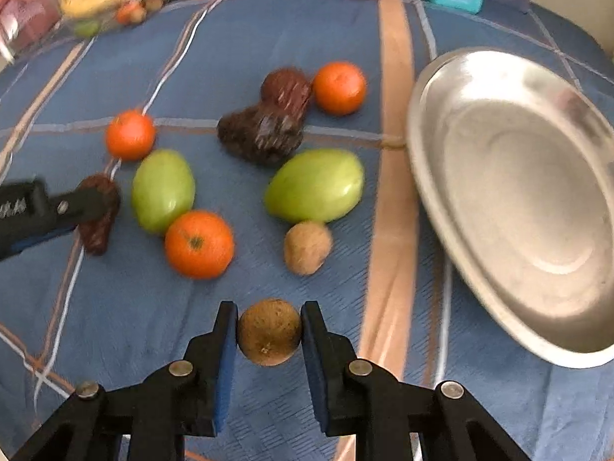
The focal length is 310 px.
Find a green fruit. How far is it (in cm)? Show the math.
Position in the image: (321, 184)
Edge pixels: (267, 186), (363, 185)
Apparent size = sqrt((363 - 267)**2 + (186 - 185)**2) = 96 px
Actual size ~ 4.8 cm
Distance from the camera = focal length * actual size / apparent size = 310 * 4.8 / 96 = 15.5 cm
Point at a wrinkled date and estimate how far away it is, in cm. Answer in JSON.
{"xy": [95, 232], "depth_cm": 16.5}
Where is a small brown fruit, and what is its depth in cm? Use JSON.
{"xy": [268, 329], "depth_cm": 10.8}
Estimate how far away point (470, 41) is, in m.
0.200
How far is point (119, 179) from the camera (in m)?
0.209
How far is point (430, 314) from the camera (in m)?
0.137
